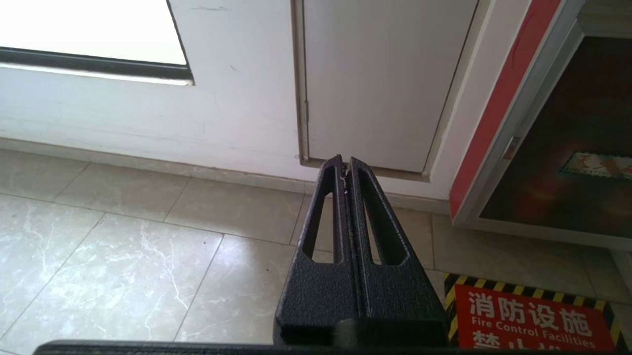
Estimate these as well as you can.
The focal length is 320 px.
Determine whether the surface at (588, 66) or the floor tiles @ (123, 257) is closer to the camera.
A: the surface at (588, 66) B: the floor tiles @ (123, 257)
A
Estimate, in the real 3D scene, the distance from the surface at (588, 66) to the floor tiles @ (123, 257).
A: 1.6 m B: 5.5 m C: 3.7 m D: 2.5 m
A
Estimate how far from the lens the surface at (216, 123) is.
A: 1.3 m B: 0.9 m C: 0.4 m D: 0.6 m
A
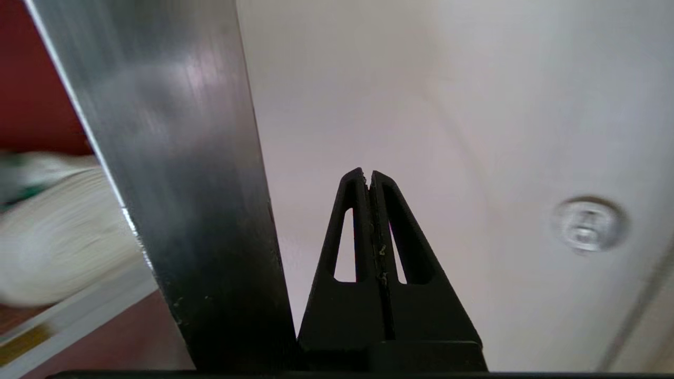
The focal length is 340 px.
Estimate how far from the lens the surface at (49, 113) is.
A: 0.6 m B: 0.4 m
A
